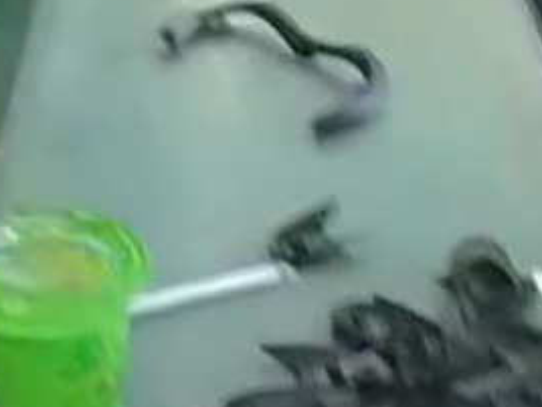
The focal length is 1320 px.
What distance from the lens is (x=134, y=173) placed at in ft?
3.041

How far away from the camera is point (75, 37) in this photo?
40.28 inches

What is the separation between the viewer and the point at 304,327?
0.774 m

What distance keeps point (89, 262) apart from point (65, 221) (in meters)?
0.031

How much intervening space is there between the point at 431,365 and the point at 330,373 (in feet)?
0.183

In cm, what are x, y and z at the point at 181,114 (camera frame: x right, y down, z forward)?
(-6.5, -6.4, 96.4)

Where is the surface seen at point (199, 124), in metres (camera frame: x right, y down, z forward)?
(-0.051, -0.056, 0.953)

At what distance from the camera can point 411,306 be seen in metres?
0.778

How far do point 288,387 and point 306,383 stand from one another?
0.034ft

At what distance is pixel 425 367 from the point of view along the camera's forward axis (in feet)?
2.327

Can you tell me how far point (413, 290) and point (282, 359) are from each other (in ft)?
0.320

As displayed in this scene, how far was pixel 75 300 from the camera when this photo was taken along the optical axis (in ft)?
1.882

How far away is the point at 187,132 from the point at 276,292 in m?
0.195

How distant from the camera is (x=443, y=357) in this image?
0.711 metres

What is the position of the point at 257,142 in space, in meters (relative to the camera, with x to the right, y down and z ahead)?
(-0.009, -0.042, 0.922)

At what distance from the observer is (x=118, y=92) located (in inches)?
39.20

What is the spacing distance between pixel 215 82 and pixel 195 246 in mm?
198

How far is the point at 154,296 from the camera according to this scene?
2.545ft
